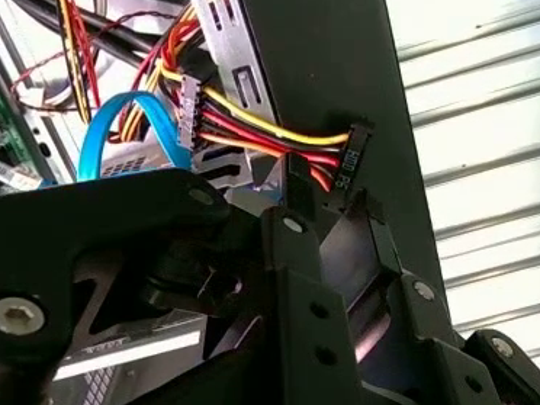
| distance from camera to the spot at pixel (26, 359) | 67 millimeters |
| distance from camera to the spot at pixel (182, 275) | 112 millimeters |
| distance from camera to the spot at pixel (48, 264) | 80 millimeters |
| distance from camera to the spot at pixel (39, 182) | 285 millimeters |
